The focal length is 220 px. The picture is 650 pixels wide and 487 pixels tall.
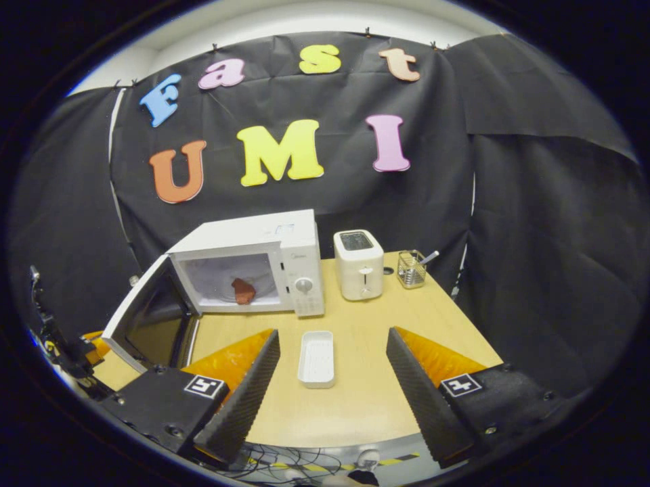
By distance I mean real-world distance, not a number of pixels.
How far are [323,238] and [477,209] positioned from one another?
2.656ft

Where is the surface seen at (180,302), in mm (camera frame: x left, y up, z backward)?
(403, -181, -485)

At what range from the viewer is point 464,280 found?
109.8 cm

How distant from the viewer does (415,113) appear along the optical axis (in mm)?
757

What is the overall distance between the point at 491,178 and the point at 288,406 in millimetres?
1179

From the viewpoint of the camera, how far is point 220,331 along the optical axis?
51.1 centimetres

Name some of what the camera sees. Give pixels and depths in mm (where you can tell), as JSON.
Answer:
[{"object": "wire utensil holder", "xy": [412, 268]}, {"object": "wooden table", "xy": [363, 392], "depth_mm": 322}, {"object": "toaster", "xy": [359, 264], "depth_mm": 570}, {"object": "white microwave", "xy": [268, 260]}, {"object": "empty white dish", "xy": [317, 358], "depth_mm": 413}]

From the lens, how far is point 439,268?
42.97 inches

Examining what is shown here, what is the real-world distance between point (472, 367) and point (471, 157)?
116.2 cm

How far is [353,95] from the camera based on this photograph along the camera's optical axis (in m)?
0.747

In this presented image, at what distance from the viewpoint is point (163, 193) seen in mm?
797

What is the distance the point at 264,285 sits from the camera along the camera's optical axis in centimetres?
64.2

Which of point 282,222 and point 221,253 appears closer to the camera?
point 221,253

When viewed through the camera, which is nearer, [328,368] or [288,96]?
[328,368]

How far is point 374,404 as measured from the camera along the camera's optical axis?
290mm

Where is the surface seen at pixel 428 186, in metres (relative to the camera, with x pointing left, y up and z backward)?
(-0.483, 0.307, -0.905)

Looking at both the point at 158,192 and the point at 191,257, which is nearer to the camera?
the point at 191,257

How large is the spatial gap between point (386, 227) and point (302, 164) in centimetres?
49.2
